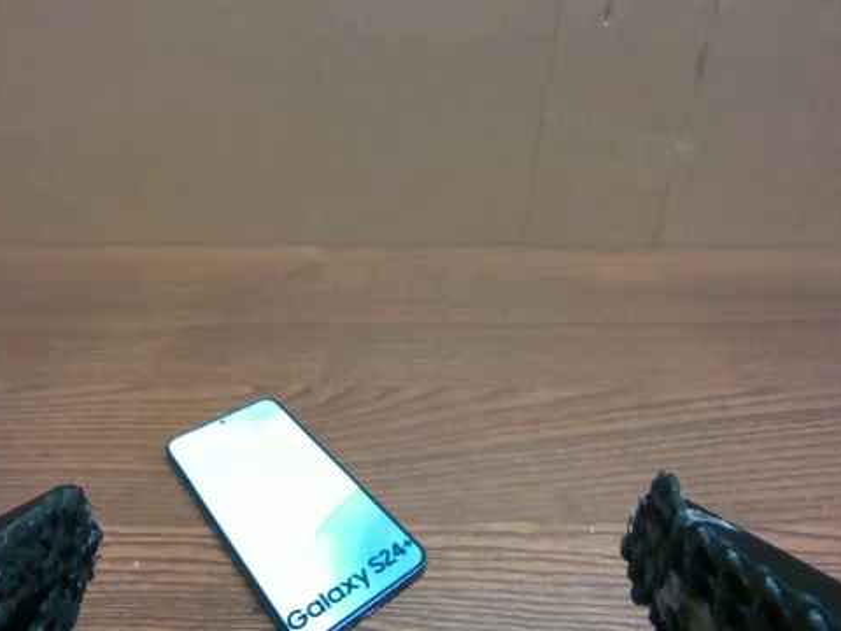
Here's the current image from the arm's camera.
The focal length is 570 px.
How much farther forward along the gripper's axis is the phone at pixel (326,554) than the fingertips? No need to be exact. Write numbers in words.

Twelve centimetres.

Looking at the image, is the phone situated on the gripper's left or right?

Left.

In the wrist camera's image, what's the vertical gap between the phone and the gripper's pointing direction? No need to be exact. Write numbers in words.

Fifteen centimetres down.

